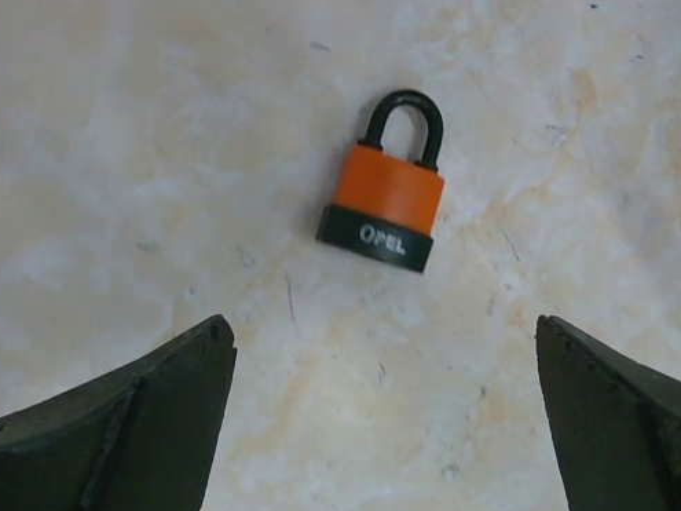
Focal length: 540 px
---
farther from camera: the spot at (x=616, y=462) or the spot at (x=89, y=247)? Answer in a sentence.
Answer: That would be the spot at (x=89, y=247).
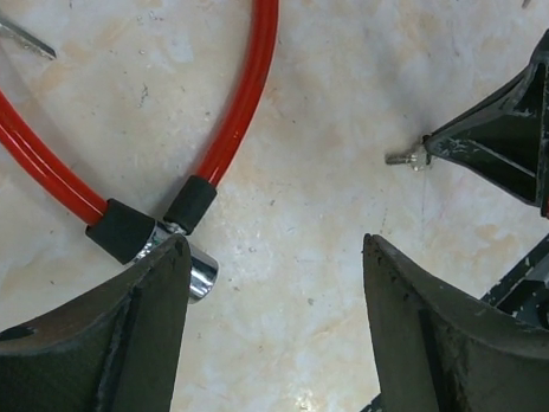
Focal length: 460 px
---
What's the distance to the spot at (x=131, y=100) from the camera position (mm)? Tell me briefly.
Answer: Estimated at 219 millimetres.
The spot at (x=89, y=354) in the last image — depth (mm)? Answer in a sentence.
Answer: It's roughly 72 millimetres from the lens.
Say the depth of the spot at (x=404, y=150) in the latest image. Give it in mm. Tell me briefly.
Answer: Looks like 312 millimetres.
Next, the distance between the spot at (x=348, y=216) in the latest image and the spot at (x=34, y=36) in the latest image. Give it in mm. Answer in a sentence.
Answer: I get 194 millimetres.
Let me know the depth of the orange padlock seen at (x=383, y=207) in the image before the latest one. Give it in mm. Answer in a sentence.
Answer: Its depth is about 212 millimetres.
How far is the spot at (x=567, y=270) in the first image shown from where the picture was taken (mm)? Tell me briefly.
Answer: Looks like 259 millimetres.
